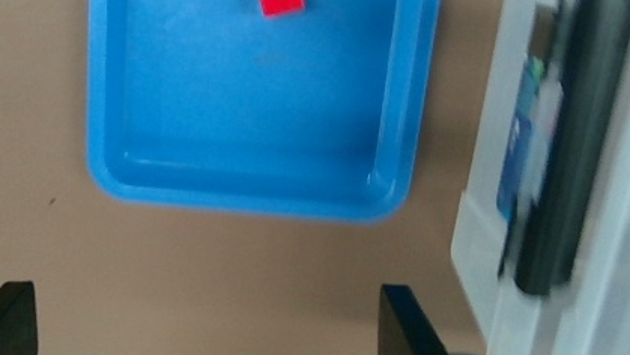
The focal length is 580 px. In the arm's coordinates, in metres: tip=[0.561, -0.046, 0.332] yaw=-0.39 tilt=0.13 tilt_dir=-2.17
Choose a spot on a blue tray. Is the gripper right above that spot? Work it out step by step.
Blue tray: at (227, 107)
Spot straight below the gripper: (242, 88)
Offset right in the image ≈ -0.013 m
Offset up in the image ≈ -0.016 m
Image right, in the arm's axes = (cos(yaw), sin(yaw)) = (cos(-0.39), sin(-0.39)) = (0.925, -0.380)
Image up, in the arm's axes = (-sin(yaw), cos(yaw)) = (0.380, 0.925)
Move = offset right × image right + offset up × image up = -0.013 × (0.925, -0.380) + (-0.016) × (0.380, 0.925) = (-0.018, -0.010) m
New position = tip + move = (0.561, -0.046) + (-0.018, -0.010) = (0.543, -0.056) m
Length of the move = √((-0.018)² + (-0.010)²) = 0.021 m
Lined up (within 0.02 m)? 0.021 ≥ 0.02, so no
